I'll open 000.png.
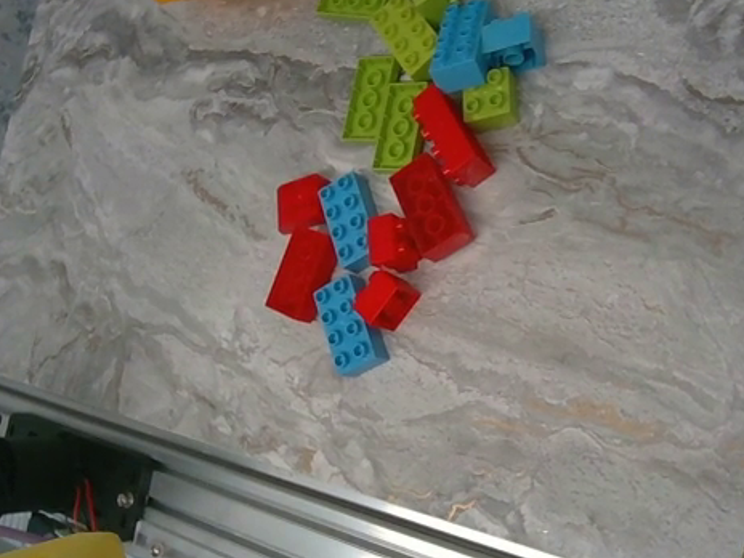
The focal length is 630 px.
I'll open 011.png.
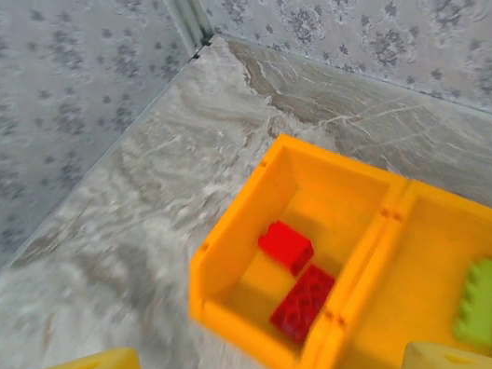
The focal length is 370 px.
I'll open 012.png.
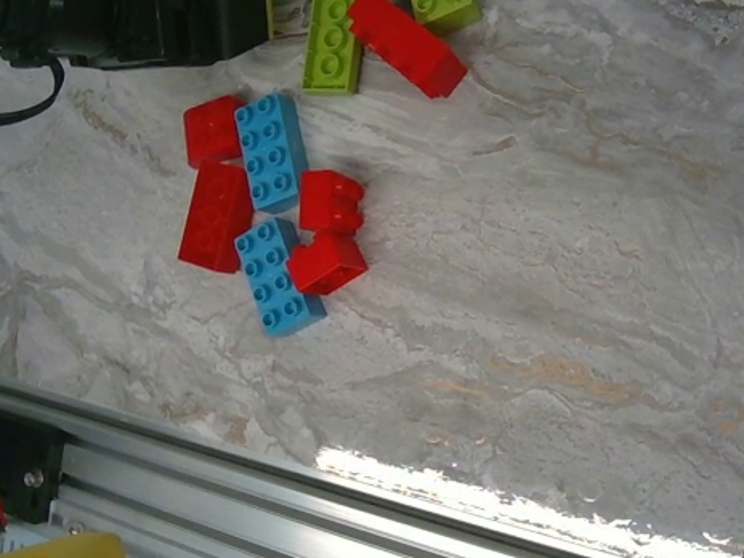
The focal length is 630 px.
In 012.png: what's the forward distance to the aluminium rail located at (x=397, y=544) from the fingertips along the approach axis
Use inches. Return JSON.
{"estimate_in": 7.7}
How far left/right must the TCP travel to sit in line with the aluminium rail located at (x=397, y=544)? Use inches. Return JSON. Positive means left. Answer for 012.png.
{"left_in": 0.7}
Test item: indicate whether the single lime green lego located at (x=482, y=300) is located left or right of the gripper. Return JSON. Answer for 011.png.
{"estimate": "right"}
